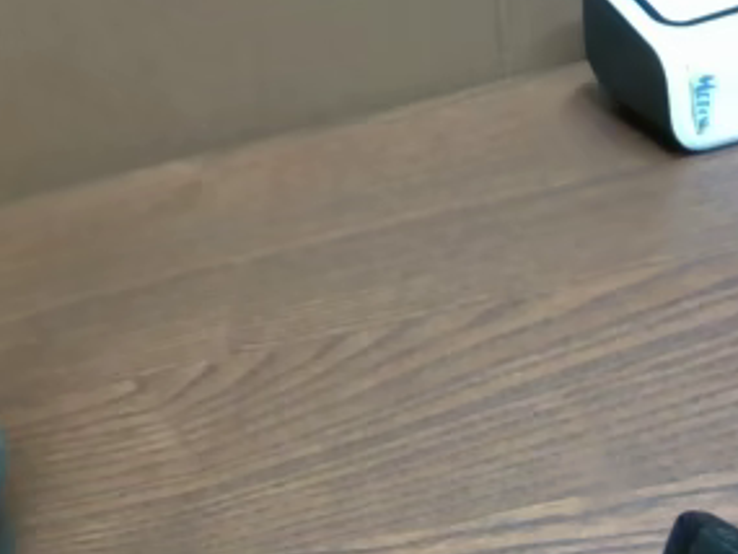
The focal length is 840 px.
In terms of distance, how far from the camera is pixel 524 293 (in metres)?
0.410

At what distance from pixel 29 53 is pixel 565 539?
484mm

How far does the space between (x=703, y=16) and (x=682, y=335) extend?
19.8cm

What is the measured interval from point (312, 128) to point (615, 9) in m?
0.220

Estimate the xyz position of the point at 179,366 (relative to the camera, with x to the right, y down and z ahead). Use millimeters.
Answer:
(-93, 44, 403)

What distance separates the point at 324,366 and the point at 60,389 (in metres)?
0.134

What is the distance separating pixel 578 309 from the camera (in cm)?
39.5

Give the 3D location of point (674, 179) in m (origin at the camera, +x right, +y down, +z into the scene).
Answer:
(0.155, -0.051, 0.475)

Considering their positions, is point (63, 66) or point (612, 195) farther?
point (63, 66)

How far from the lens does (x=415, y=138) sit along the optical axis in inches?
22.48

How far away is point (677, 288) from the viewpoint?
397mm

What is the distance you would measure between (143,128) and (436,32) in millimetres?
222

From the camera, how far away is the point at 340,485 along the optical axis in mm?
327

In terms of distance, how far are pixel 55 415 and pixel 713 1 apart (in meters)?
0.406

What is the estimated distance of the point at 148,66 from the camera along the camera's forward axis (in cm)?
59.1

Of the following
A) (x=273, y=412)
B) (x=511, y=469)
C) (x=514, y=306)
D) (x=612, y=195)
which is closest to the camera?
(x=511, y=469)

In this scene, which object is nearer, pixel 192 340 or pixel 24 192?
pixel 192 340

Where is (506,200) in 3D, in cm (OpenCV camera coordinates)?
(7.2, -4.2, 48.6)

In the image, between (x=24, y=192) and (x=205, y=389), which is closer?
(x=205, y=389)

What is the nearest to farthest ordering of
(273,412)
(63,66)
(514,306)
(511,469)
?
1. (511,469)
2. (273,412)
3. (514,306)
4. (63,66)

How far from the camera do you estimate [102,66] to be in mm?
586

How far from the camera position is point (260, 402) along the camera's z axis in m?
0.372

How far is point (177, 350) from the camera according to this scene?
41.6cm
